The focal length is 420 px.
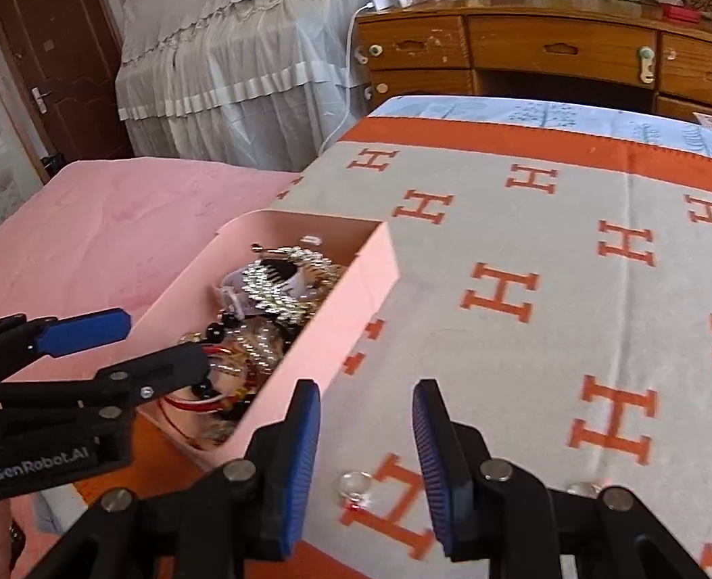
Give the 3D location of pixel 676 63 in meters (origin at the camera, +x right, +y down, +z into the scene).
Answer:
(0.732, -0.517, 0.626)

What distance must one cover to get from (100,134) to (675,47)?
11.139 ft

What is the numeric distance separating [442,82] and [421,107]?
63.7 centimetres

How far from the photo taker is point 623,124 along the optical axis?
0.40 meters

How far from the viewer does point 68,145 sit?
2387mm

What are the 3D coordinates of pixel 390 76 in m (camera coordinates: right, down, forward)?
(0.101, -0.639, 1.127)

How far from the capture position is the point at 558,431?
185 millimetres

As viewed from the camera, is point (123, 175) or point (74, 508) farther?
point (123, 175)

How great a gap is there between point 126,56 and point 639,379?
97.85 inches

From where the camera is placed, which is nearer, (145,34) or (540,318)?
(540,318)

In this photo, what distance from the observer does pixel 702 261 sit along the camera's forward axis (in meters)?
0.23

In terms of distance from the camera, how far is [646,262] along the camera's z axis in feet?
0.80

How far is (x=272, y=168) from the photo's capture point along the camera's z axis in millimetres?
1561

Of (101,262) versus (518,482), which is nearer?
(518,482)

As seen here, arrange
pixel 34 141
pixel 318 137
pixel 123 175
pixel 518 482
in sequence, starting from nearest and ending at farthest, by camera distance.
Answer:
pixel 518 482, pixel 123 175, pixel 318 137, pixel 34 141

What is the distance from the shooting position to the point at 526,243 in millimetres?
289

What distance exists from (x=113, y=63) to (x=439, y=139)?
128.36 inches

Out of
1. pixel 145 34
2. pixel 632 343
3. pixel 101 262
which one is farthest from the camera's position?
pixel 145 34

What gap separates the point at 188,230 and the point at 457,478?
719 mm

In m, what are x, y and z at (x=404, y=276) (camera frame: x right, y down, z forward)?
(0.034, -0.009, 0.295)

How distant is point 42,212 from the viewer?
45.73 inches

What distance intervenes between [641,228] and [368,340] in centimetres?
23.1

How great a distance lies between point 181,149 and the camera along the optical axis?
67.31 inches
